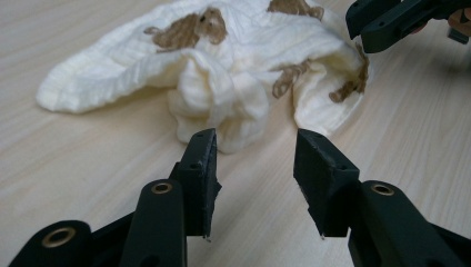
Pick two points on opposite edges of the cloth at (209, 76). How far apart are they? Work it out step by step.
Actual size ≈ 24.1 cm
Edge pixels: (48, 76), (359, 76)
Size in pixels = 359 - 48 = 311 px
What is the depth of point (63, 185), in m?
0.140
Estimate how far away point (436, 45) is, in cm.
26.8
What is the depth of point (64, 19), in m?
0.214
